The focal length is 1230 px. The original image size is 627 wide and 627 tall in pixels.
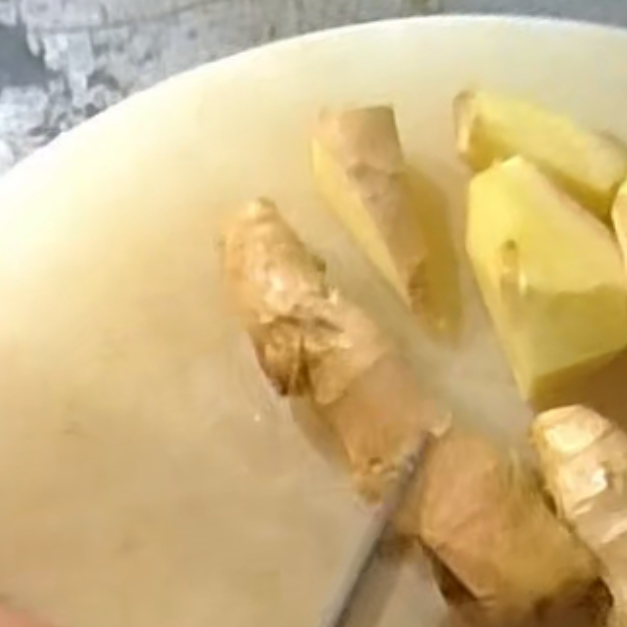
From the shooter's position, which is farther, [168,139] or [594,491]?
[168,139]

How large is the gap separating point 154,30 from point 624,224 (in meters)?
0.21

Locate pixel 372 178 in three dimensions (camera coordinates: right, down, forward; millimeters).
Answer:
(17, -38, 359)

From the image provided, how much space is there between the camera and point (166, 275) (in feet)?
1.20

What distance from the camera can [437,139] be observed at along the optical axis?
0.39m

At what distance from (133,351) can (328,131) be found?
8.5 centimetres

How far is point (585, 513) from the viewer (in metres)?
0.32

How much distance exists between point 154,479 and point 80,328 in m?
0.05

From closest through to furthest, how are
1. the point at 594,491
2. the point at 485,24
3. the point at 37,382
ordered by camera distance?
the point at 594,491
the point at 37,382
the point at 485,24

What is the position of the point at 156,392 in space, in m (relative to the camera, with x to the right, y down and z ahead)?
(-0.045, 0.023, 0.352)

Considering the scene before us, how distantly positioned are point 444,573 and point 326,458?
5.0 centimetres

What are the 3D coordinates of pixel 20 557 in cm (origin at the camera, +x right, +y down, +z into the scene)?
(-7.9, 6.6, 32.8)

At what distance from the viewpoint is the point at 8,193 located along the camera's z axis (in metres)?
0.38

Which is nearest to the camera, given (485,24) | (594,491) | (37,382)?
(594,491)

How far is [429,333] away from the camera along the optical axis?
35.7 cm

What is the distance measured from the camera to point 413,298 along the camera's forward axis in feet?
1.17

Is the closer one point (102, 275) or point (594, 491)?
point (594, 491)

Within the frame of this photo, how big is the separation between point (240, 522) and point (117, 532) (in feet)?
0.11

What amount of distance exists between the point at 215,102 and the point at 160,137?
0.068 feet

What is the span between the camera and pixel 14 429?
1.133 feet

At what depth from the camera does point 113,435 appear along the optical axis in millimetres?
345

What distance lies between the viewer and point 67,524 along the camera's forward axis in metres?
0.33

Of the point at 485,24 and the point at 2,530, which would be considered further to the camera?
the point at 485,24
